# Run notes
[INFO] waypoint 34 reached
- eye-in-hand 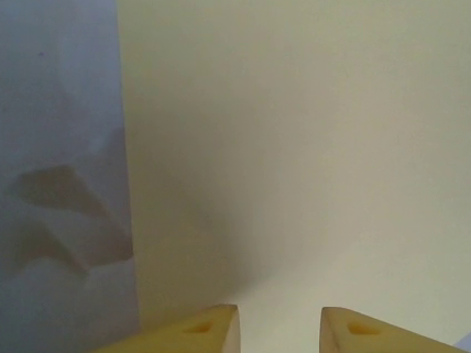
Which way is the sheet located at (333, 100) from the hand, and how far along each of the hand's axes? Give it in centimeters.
right: 1.4cm, then up: 3.8cm, then forward: 4.2cm
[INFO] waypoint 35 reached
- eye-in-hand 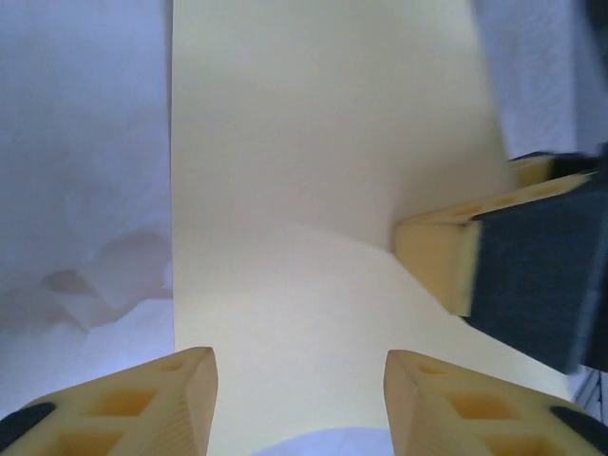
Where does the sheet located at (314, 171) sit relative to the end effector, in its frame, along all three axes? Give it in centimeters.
right: 0.6cm, then up: 1.9cm, then forward: 10.2cm
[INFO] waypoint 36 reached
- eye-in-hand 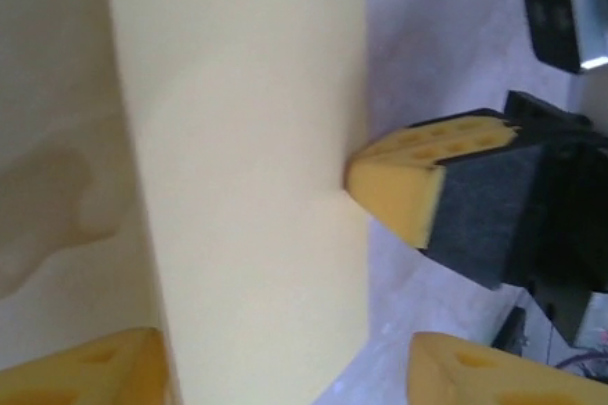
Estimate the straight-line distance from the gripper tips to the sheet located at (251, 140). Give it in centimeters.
8.4cm
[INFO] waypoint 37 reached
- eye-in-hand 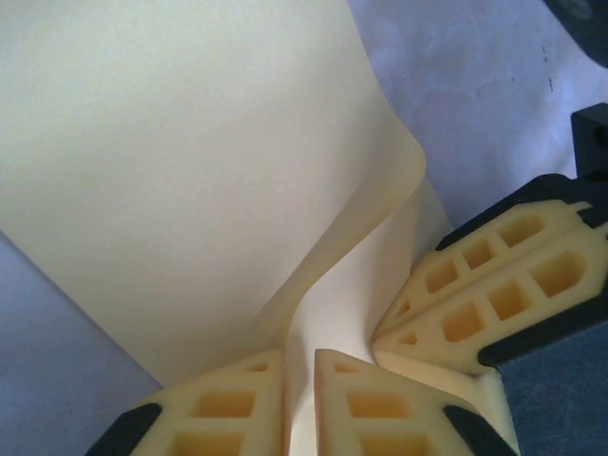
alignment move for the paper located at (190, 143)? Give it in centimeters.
left: 2.5cm, then up: 5.3cm
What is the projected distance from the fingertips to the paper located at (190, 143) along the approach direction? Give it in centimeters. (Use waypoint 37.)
1.5cm
